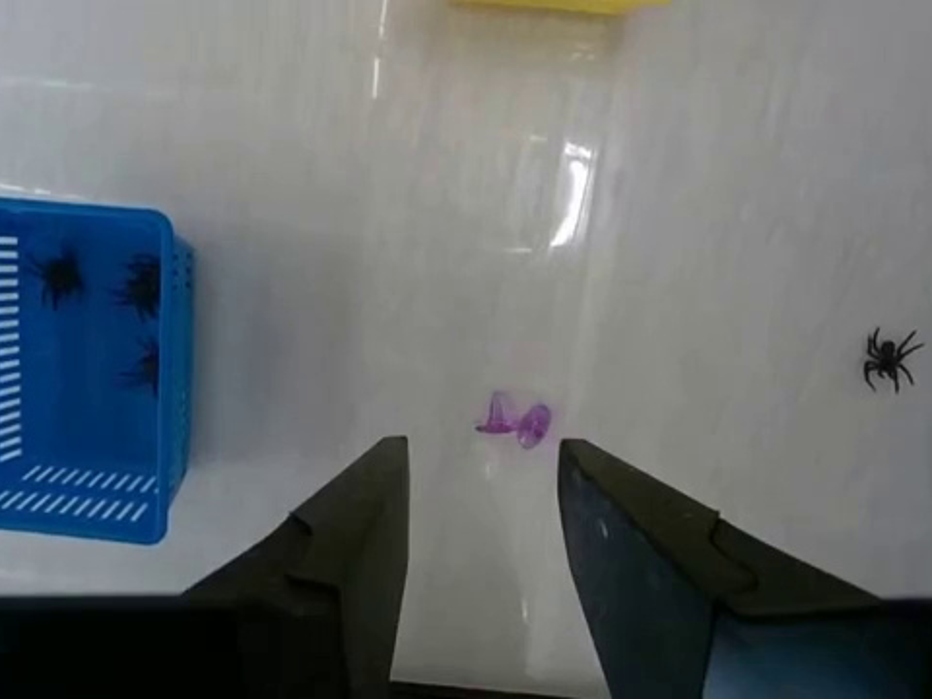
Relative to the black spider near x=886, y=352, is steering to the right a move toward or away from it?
Toward

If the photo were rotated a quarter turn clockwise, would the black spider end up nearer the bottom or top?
Bottom

